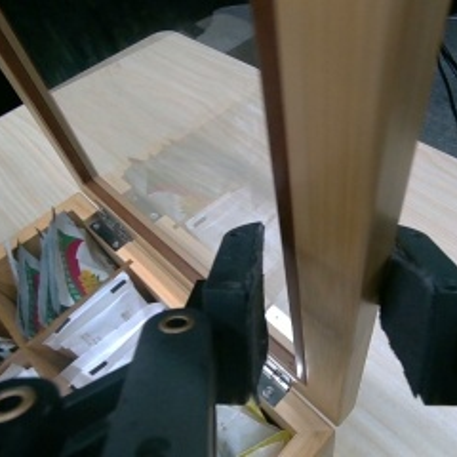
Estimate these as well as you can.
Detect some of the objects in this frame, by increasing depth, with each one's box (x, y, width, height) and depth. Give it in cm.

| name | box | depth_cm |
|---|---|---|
| tea bag packet | [59, 303, 107, 85] | 22.3 |
| tea bag packet | [36, 228, 27, 100] | 23.6 |
| white paper packet | [61, 288, 89, 68] | 23.8 |
| white paper packet | [44, 272, 95, 78] | 23.9 |
| tea bag packet | [15, 246, 27, 91] | 24.9 |
| tea bag packet | [44, 213, 65, 94] | 25.8 |

